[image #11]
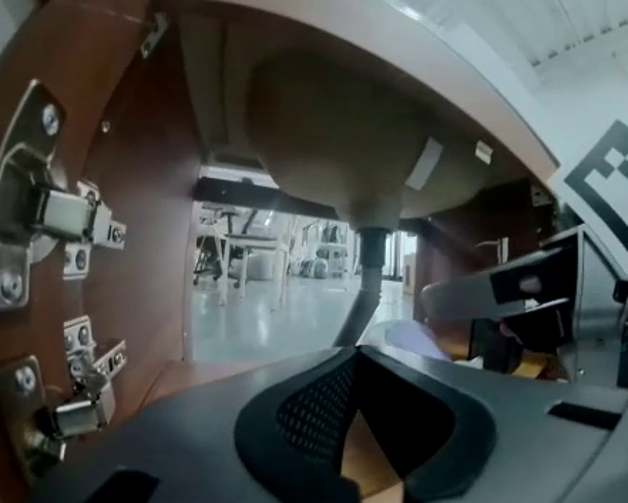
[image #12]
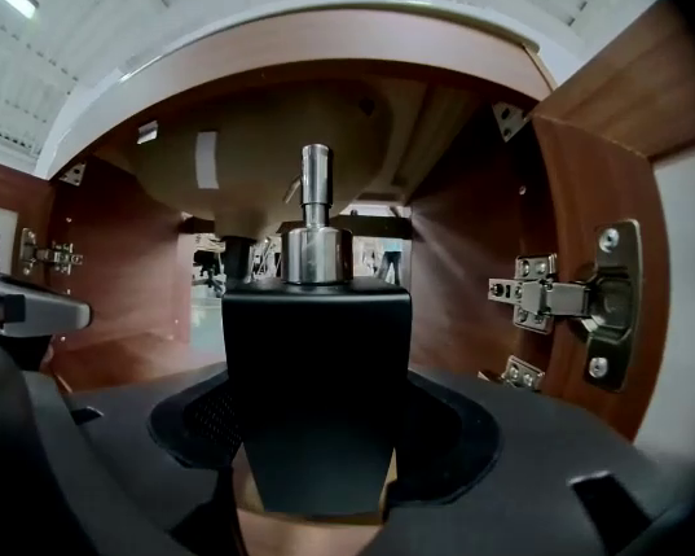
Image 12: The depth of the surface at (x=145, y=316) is 11.8in.
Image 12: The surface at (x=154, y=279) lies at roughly 12.7in from the camera.
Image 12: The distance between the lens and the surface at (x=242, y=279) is 9.5in.
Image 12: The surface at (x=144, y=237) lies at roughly 11.1in from the camera.
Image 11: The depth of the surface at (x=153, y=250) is 9.0in.
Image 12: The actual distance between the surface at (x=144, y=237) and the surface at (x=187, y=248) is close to 5.5in.
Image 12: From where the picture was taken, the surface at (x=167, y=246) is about 13.9in away.
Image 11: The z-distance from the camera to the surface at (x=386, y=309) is 56.5in.
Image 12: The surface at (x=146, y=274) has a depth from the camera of 11.8in.
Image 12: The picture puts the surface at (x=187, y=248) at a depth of 16.5in.
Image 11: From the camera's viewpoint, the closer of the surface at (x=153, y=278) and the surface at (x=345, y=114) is the surface at (x=345, y=114).
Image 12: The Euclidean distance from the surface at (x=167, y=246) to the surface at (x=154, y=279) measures 3.3in.
